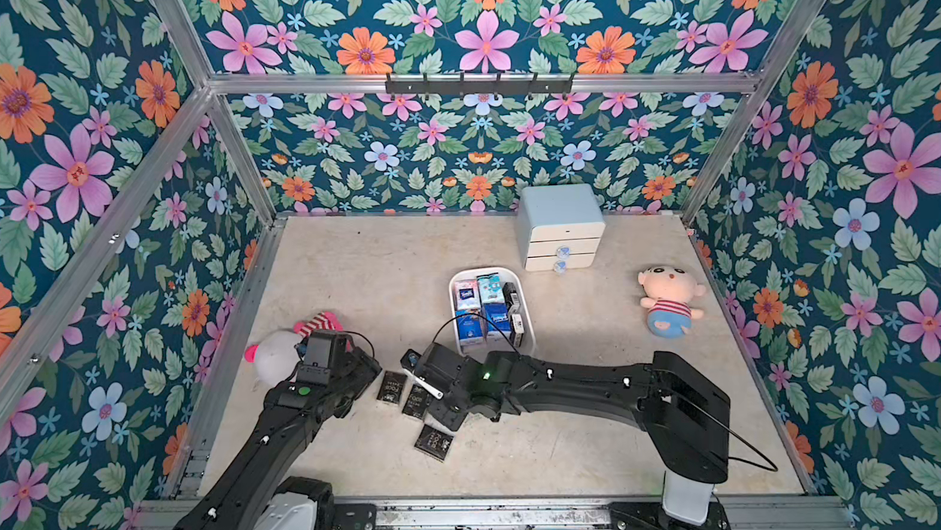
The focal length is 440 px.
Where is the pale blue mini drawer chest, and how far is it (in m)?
(560, 229), 0.994 m
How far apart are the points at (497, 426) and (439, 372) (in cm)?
29.8
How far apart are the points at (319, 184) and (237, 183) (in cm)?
20.0
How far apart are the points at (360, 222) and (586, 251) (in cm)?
61.4
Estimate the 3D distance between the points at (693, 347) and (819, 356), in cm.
21.8
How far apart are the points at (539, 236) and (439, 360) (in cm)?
46.7
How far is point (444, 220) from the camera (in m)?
1.219
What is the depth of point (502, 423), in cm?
87.2
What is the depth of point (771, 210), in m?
0.946
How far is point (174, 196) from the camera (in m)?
0.883
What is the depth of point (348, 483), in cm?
81.5
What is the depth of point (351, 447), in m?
0.845
